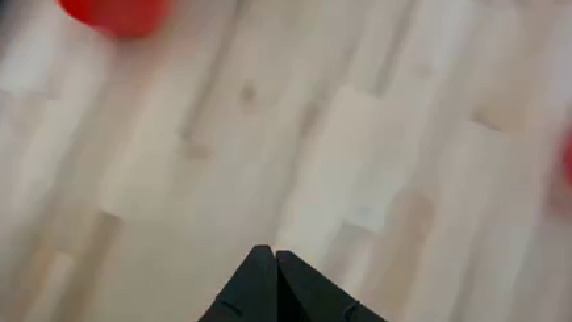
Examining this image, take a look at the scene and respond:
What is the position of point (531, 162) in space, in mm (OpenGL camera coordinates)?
(238, -2, -440)

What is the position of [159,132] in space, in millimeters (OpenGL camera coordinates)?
(-127, 29, -419)

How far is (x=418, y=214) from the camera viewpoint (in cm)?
42.2

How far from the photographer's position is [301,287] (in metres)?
0.082

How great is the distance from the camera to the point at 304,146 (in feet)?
1.401

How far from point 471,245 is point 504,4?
25.1 centimetres

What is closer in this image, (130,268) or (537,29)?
(130,268)

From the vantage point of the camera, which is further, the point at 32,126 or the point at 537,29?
the point at 537,29

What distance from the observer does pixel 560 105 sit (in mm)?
454

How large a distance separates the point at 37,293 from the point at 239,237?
204mm

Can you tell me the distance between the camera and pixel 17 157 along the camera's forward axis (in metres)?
0.402

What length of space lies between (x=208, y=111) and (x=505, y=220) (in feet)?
1.006

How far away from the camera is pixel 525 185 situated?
435 mm

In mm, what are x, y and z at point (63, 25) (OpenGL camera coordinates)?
(-233, 142, -433)

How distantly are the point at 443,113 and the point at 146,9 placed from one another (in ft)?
1.049

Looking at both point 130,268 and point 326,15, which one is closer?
point 130,268

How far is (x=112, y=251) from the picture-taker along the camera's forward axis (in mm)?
392

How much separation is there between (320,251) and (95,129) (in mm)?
254

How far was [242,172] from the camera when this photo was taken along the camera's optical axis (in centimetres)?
41.7

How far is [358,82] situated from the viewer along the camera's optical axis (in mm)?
445

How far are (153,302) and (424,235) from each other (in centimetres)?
26.6
